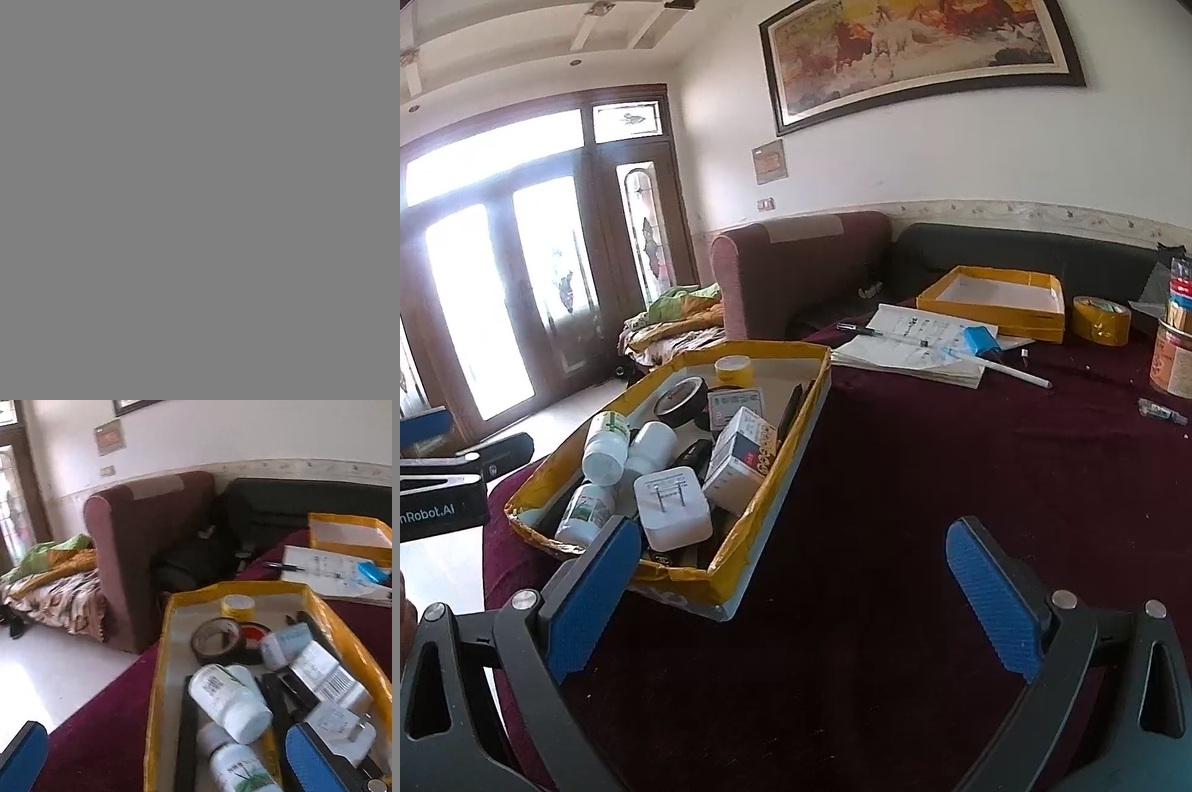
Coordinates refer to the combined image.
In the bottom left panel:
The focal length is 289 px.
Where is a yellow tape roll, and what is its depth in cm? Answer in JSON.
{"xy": [238, 606], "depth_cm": 32.7}
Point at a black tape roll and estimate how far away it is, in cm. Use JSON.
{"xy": [217, 640], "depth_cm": 31.1}
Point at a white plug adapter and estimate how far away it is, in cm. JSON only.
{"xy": [341, 729], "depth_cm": 15.8}
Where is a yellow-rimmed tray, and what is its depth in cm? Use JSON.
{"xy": [368, 658], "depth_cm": 21.0}
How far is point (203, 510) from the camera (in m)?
1.683
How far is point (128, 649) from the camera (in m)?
1.647
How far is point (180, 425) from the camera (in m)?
1.669
